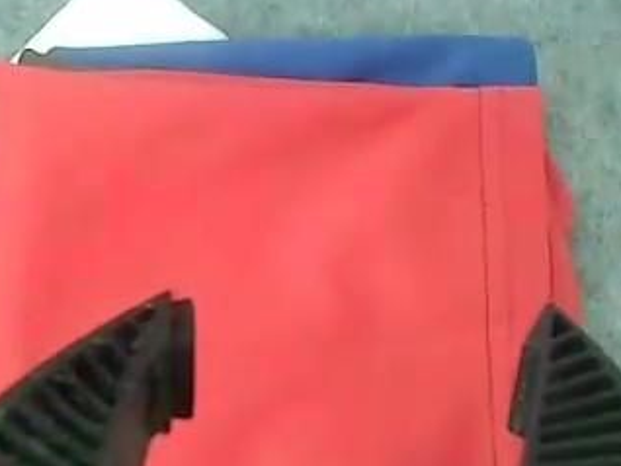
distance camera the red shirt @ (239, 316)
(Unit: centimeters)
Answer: about 25.3 cm
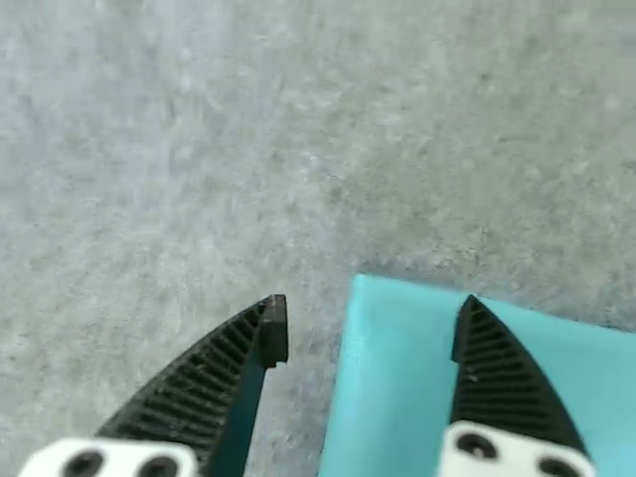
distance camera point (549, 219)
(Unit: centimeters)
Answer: about 17.7 cm
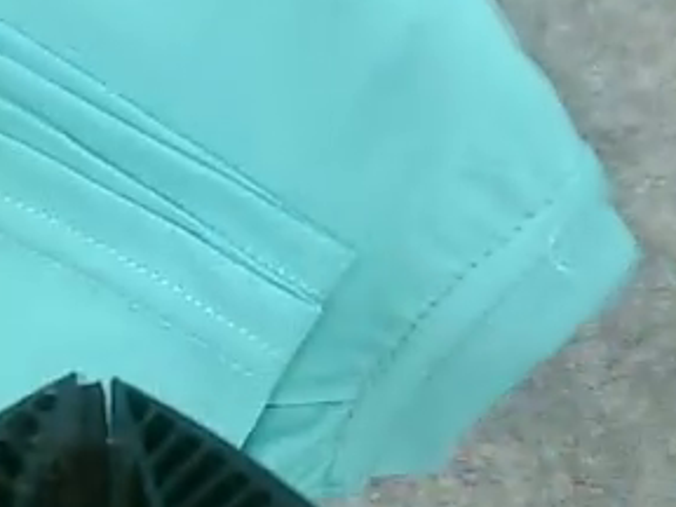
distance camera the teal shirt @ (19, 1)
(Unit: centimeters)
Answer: about 18.6 cm
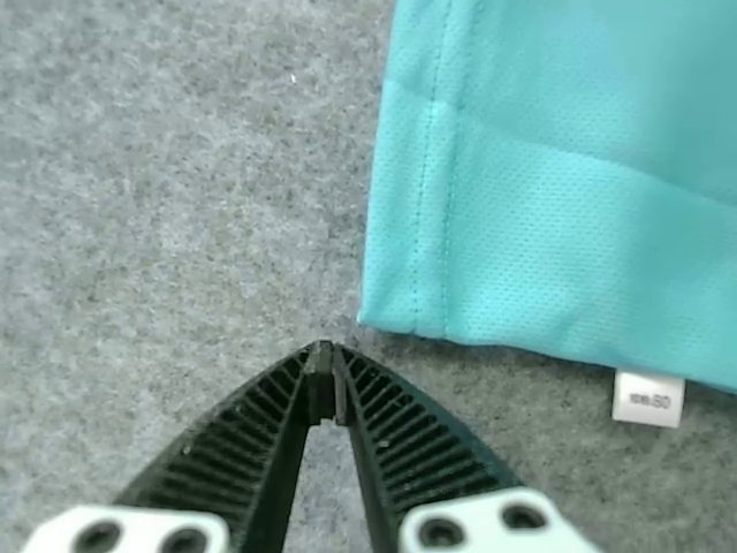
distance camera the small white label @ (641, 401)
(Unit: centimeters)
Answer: about 12.0 cm
